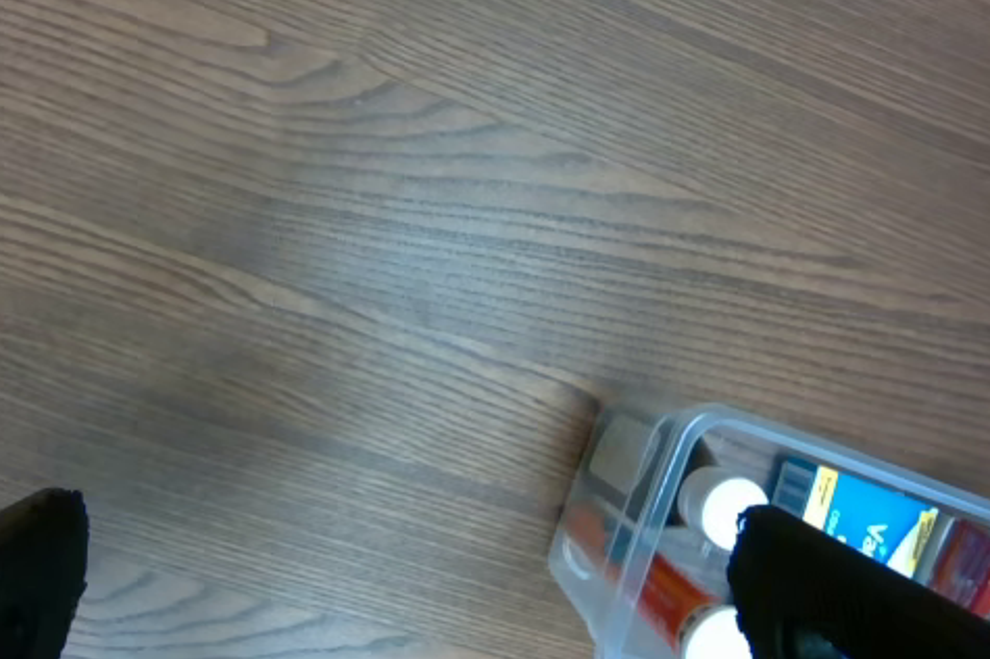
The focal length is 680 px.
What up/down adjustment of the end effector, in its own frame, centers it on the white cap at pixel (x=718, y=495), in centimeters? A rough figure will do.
For the arm to point straight at the white cap at pixel (x=718, y=495), its up/down shift in the gripper's frame is 12 centimeters down.
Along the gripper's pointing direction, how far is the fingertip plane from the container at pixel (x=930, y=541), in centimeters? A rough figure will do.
Looks like 20 centimeters.
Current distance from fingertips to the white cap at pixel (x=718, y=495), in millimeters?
219 millimeters.
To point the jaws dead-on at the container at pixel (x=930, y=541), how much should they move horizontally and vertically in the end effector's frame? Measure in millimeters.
Shift 293 millimeters to the right and 219 millimeters down.
